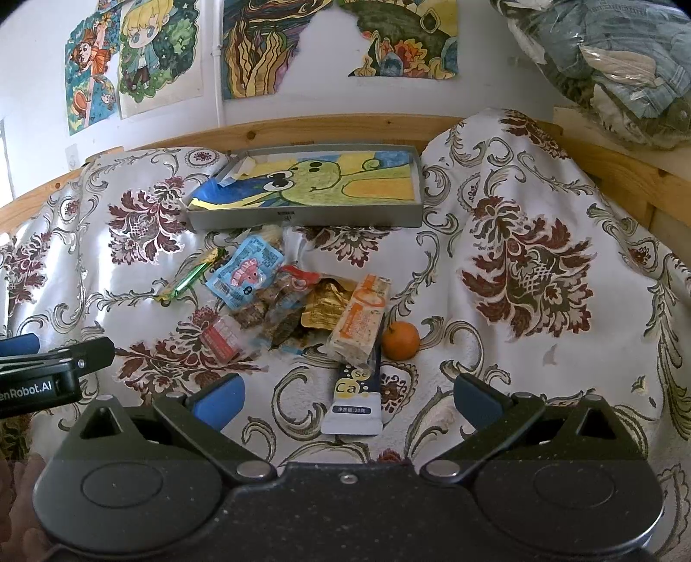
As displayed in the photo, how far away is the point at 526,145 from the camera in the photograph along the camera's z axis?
0.380 metres

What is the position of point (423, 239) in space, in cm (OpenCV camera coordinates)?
(9.3, -7.3, 39.5)

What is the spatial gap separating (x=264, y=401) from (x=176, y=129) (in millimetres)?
723

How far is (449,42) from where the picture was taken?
20.30 inches

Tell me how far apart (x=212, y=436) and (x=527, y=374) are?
0.242 meters

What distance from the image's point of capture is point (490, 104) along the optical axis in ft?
1.925

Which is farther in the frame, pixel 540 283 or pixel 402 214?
pixel 402 214

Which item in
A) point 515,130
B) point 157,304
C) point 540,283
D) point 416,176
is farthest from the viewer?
point 416,176

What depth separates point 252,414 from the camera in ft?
0.777

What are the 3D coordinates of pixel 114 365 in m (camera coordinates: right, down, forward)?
(-0.223, 0.064, 0.242)

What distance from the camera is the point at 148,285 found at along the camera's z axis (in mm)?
396

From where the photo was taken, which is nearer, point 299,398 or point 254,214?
point 299,398

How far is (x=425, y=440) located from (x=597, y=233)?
274mm

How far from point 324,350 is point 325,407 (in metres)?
0.071

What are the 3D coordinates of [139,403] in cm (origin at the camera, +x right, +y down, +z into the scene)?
(-18.5, 9.3, 23.0)

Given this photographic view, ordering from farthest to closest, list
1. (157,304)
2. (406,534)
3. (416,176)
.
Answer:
(416,176) > (157,304) > (406,534)

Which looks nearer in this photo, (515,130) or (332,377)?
(332,377)

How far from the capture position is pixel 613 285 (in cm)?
20.2

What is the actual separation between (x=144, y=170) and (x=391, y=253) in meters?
0.472

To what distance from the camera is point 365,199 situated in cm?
48.0

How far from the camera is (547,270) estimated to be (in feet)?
0.861

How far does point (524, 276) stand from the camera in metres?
0.280

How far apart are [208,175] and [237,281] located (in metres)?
0.287
